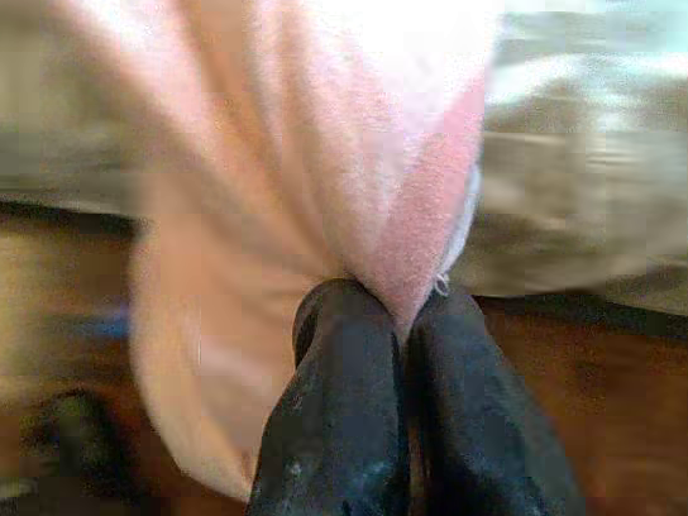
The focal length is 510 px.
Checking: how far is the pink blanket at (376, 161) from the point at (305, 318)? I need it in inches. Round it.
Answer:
1 inch
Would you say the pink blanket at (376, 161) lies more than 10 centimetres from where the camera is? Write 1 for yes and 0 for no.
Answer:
0
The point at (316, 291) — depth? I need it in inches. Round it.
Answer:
3 inches
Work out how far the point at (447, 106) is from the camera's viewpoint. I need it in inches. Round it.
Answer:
3 inches
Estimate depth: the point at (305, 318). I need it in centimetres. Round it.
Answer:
7 centimetres
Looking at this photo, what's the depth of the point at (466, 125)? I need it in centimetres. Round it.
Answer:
7 centimetres
